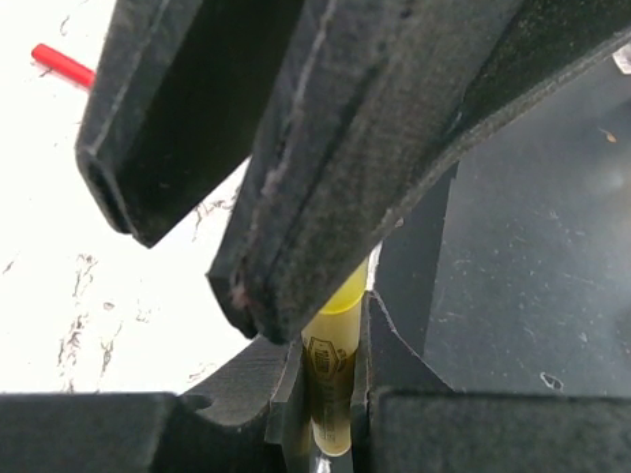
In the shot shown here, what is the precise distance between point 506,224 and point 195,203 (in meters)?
0.474

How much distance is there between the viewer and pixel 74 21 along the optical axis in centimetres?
38.4

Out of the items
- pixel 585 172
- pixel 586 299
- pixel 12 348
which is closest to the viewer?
pixel 12 348

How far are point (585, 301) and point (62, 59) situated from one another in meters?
0.485

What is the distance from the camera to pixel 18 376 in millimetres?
298

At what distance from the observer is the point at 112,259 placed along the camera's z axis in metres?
0.338

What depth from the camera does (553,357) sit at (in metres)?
0.458

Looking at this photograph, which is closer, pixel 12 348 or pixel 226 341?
pixel 12 348

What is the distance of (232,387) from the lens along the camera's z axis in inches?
3.23

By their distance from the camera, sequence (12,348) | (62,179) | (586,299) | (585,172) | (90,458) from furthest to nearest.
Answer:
(585,172) > (586,299) > (62,179) > (12,348) > (90,458)

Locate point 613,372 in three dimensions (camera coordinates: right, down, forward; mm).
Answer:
(284, 130, 483)

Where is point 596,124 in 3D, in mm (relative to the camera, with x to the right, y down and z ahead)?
(339, -135, 615)

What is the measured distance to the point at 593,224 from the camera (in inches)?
21.54

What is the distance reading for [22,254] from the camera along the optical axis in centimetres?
31.9

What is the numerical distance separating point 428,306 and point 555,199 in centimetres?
21.5

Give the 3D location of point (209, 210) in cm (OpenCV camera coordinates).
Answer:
(-7.2, -1.8, 37.6)

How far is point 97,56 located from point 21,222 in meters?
0.131

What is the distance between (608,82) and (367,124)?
0.755 m

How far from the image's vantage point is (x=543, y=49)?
0.224ft

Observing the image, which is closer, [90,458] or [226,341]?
[90,458]

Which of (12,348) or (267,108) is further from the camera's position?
(12,348)

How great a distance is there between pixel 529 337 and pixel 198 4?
0.469 metres

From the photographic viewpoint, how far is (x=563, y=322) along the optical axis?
47.8 cm
